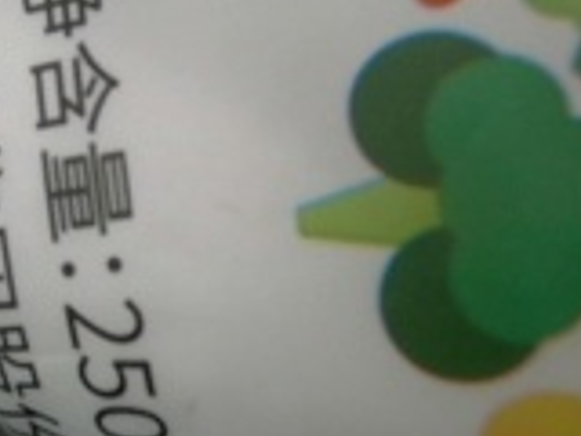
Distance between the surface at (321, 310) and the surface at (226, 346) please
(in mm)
Roughly 8 millimetres

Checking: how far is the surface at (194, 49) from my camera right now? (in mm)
Roughly 63 millimetres

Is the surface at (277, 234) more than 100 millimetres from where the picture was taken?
No

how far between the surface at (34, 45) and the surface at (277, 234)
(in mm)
Roughly 27 millimetres

